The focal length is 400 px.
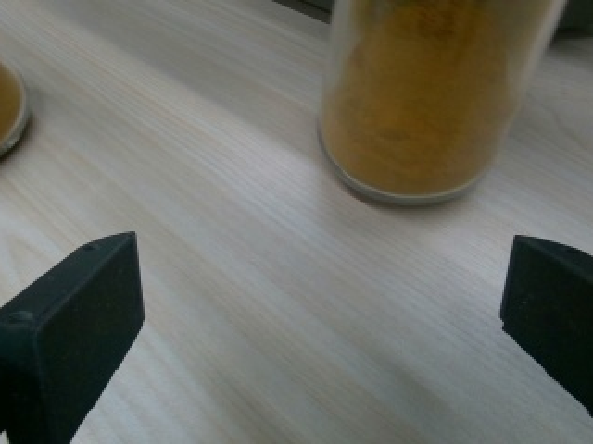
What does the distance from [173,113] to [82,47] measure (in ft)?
0.17

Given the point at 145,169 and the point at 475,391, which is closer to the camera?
the point at 475,391

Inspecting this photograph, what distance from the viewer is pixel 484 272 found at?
0.316ft

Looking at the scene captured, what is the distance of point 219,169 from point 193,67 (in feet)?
0.15

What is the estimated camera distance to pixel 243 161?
4.49 inches

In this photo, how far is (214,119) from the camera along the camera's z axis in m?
0.12

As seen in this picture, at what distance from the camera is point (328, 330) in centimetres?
9.0

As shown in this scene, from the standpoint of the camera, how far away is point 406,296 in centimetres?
9.4

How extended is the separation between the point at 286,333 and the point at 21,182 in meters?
0.09

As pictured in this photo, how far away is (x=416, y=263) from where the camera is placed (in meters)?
0.10

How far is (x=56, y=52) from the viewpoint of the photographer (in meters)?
0.14

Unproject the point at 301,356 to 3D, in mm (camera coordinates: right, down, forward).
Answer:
(1, 29, 87)

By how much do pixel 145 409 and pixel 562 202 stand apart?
11.1cm

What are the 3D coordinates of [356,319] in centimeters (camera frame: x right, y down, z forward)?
(1.3, 2.2, 9.1)

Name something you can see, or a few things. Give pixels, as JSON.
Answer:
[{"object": "jars", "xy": [427, 91]}]

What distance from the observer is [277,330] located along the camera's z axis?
0.09 meters

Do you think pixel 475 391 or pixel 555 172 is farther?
pixel 555 172

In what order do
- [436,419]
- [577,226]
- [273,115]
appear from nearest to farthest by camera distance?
[436,419], [577,226], [273,115]
